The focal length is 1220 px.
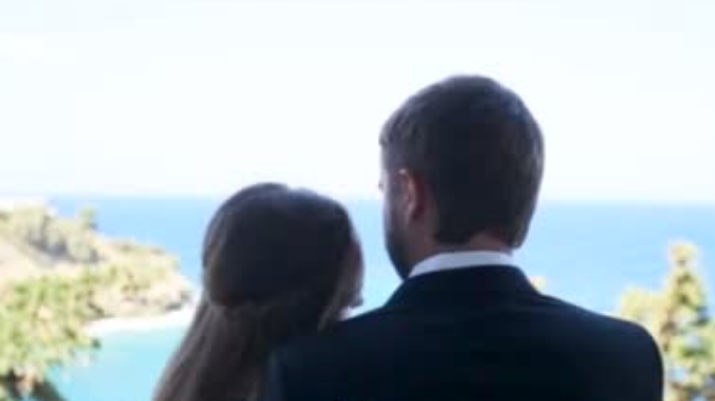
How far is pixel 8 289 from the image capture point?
3.91 meters

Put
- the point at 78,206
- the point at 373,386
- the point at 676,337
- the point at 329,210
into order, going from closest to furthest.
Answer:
the point at 373,386
the point at 329,210
the point at 676,337
the point at 78,206

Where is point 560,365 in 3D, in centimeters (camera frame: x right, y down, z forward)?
(14, 11, 84)

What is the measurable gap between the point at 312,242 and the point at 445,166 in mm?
147

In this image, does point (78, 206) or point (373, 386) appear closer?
point (373, 386)

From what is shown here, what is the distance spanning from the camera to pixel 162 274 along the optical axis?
11.6ft

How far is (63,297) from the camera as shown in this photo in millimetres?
3801

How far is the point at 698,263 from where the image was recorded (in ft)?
11.3

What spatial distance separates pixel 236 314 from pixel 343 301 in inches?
3.3

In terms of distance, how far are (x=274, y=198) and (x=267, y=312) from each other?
0.29 feet

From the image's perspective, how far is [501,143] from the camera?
33.6 inches

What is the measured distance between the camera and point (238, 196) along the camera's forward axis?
3.17 feet

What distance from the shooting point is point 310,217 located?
3.10ft

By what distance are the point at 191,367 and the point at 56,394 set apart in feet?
10.0

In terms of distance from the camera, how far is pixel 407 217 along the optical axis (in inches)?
34.3

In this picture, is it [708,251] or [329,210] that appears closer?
[329,210]

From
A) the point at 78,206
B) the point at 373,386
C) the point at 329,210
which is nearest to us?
the point at 373,386

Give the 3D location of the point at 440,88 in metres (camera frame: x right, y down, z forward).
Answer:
(0.06, -0.08, 0.87)

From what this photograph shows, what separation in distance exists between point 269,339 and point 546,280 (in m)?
2.09

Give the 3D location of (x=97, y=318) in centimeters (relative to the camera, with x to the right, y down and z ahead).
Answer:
(-84, 38, 390)

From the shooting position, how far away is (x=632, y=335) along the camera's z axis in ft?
2.96

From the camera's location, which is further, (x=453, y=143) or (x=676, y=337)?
(x=676, y=337)

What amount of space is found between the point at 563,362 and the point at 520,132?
6.4 inches
